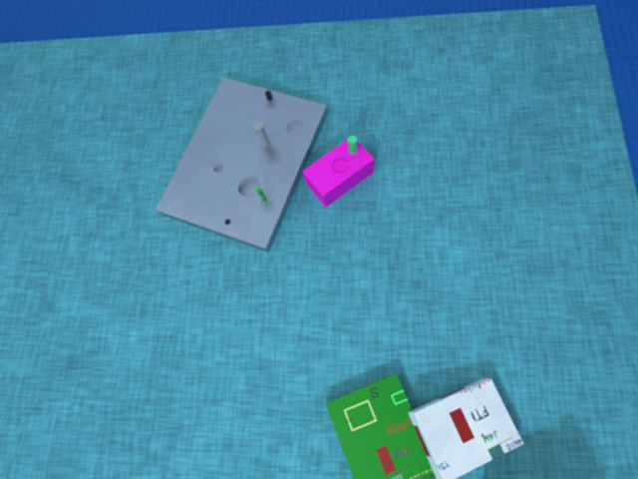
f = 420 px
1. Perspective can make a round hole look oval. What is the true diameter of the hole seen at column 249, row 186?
~2.7 cm.
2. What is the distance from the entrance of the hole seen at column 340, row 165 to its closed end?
~0.4 cm.
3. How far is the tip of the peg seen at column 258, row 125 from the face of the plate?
~3.8 cm.
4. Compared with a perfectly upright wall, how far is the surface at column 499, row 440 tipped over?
~78 deg.
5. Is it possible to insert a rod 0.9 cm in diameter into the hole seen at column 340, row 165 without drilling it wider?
Yes.
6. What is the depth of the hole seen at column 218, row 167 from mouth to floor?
~0.6 cm.
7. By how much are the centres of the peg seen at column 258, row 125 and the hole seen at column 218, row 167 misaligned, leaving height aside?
~6.3 cm.
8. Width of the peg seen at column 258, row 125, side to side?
~1.0 cm.
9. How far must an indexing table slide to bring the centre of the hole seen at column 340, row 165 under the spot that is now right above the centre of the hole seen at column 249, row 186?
~10.7 cm.
